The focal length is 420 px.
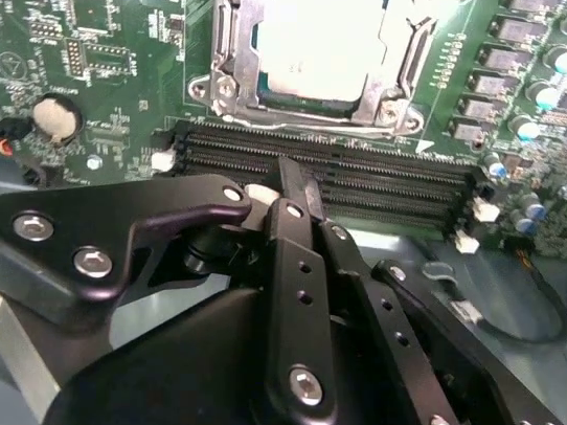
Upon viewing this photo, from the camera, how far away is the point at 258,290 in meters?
0.089

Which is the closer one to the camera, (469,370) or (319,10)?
(469,370)

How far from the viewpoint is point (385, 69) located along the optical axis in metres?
0.164

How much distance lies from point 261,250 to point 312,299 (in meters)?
0.027

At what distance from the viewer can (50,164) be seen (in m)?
0.209

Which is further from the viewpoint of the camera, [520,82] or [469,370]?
[520,82]

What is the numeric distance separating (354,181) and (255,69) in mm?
73

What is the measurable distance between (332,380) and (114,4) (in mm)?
163

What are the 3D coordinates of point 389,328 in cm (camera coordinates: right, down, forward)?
(2.2, 2.4, 8.8)

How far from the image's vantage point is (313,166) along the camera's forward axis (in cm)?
20.0

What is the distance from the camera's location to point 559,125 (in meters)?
0.183

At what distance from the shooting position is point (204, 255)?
106mm

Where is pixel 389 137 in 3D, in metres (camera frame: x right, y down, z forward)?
(0.048, -0.034, 0.188)

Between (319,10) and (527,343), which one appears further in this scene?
(527,343)

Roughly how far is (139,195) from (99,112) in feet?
0.397

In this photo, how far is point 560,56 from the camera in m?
0.158

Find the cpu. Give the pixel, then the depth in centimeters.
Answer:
(321, 39), 15.7 centimeters

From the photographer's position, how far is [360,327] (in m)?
0.092
